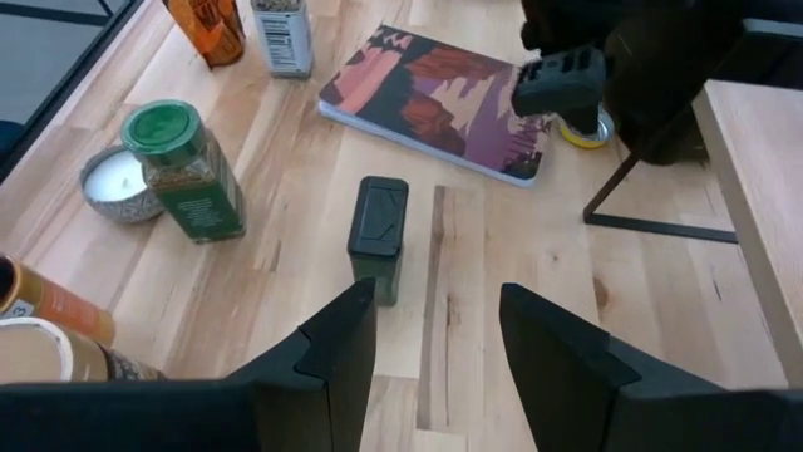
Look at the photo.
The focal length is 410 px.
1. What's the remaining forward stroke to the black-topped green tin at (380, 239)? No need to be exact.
125 millimeters
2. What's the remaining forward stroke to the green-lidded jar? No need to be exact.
152 millimeters
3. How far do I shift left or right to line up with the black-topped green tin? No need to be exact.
25 millimeters to the left
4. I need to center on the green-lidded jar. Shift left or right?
left
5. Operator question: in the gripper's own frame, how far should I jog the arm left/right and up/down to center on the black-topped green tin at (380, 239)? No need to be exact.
25 millimeters to the left; 34 millimeters down
